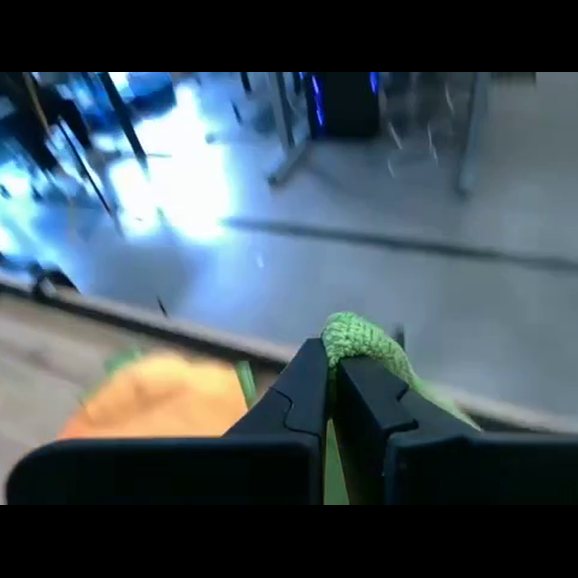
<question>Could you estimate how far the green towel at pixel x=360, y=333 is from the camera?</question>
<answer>0.3 ft</answer>
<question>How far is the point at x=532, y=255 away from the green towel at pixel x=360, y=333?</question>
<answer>6.7 ft</answer>
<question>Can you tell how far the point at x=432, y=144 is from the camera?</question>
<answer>8.8 ft</answer>
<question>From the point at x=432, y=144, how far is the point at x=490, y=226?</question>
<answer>3.2 ft</answer>
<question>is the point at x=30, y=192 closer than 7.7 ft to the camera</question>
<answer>No</answer>
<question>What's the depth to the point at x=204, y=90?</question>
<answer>14.3 ft</answer>
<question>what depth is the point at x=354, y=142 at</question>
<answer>9.5 ft</answer>
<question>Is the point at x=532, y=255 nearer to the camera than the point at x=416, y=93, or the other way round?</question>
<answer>The point at x=532, y=255</answer>
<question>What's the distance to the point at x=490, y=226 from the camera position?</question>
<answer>6.6 ft</answer>
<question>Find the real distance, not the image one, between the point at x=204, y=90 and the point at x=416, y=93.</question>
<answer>8.2 ft</answer>
